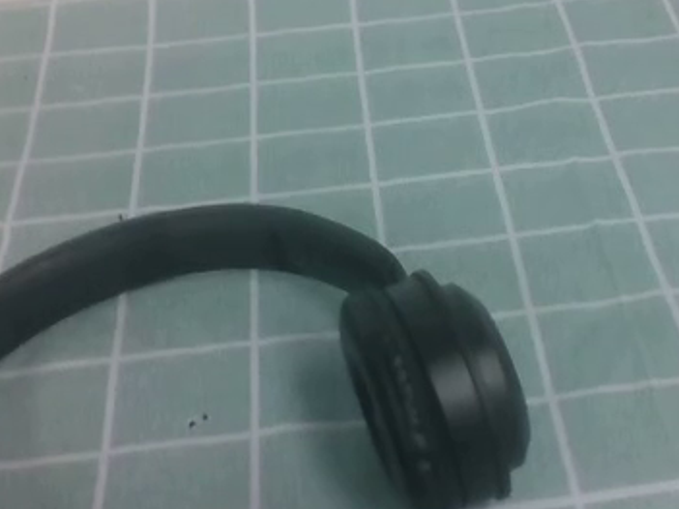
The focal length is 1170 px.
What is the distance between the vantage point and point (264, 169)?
495 mm

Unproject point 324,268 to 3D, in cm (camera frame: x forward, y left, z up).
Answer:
(43.1, 0.6, -0.5)

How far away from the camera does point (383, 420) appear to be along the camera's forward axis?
32.8 centimetres

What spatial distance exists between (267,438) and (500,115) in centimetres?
19.7

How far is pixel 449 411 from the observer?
1.035 feet

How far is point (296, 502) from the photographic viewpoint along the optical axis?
361mm

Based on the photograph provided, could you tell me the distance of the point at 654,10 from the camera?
0.557 metres

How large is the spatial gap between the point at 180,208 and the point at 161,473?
0.453 ft

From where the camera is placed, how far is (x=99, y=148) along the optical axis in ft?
1.702

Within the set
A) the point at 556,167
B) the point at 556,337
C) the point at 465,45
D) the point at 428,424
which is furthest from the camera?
the point at 465,45

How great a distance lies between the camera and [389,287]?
351mm

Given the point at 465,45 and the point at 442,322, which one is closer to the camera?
the point at 442,322

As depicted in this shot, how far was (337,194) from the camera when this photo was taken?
1.564 ft

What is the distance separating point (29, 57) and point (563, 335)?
31.8cm

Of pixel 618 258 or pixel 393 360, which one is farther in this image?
pixel 618 258

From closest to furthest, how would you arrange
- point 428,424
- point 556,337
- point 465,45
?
point 428,424, point 556,337, point 465,45

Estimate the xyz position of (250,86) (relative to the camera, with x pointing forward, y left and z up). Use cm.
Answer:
(54.5, 4.1, 7.8)

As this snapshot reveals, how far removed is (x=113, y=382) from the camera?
1.344 ft

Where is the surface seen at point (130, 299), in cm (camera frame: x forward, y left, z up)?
(44.1, 7.8, -1.7)

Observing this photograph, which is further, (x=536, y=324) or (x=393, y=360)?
(x=536, y=324)

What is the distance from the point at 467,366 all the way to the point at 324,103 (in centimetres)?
23.3

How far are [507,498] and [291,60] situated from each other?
0.898 feet

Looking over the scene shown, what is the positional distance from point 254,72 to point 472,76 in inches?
4.06
